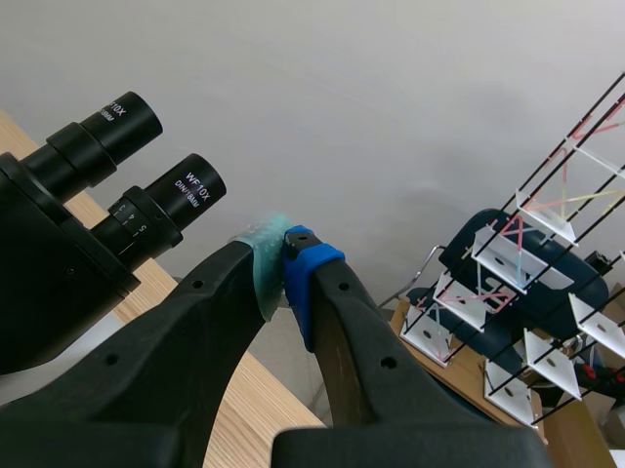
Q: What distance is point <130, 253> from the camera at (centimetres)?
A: The camera is 18.8 centimetres from point <130, 253>.
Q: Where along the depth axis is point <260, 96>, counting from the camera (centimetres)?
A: The camera is 95.1 centimetres from point <260, 96>.
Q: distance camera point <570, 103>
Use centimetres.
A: That's 106.3 centimetres.
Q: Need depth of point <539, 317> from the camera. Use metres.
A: I'd estimate 1.118 metres.
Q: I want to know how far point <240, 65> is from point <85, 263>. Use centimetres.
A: Best guess: 83.6 centimetres.
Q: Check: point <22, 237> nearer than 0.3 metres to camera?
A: Yes.
